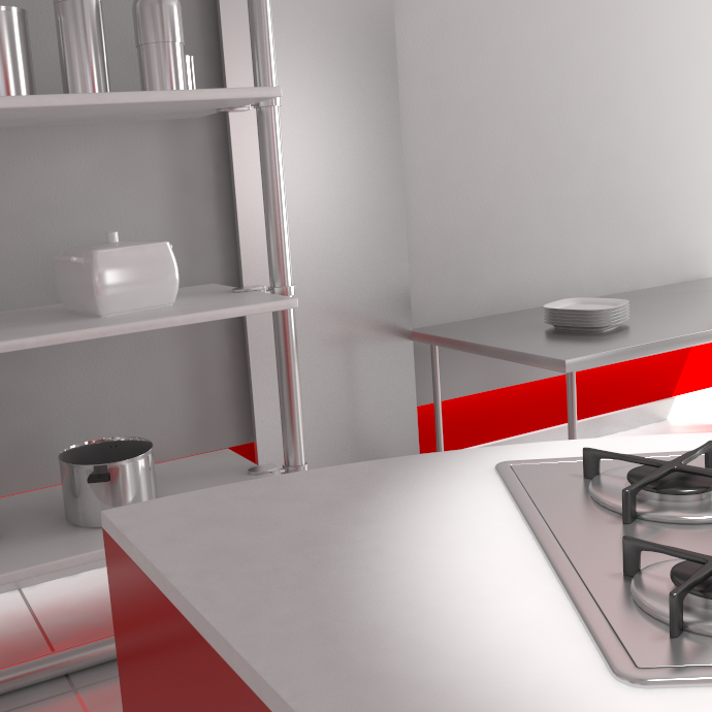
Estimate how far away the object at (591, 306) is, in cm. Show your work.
Edge pixels: (544, 304), (629, 305)
Real span ≈ 26.5 cm
Span in the image = √((629 − 544)² + (305 − 304)²) = 85 px
Focal length ≈ 920 px
Depth = focal length × real span / span in the image = 920 × 26.5 / 85 = 286.8 cm
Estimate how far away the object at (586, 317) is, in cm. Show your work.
Edge pixels: (544, 319), (628, 318)
Real span ≈ 26.4 cm
Span in the image = √((628 − 544)² + (319 − 318)²) = 84 px
Depth = focal length × real span / span in the image = 920 × 26.4 / 84 = 289.1 cm
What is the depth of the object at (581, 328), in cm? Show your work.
Edge pixels: (546, 323), (627, 320)
Real span ≈ 25.1 cm
Span in the image = √((627 − 546)² + (323 − 320)²) = 81 px
Depth = focal length × real span / span in the image = 920 × 25.1 / 81 = 285.1 cm
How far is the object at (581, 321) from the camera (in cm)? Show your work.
Edge pixels: (545, 321), (628, 320)
Real span ≈ 25.9 cm
Span in the image = √((628 − 545)² + (321 − 320)²) = 83 px
Depth = focal length × real span / span in the image = 920 × 25.9 / 83 = 287.1 cm
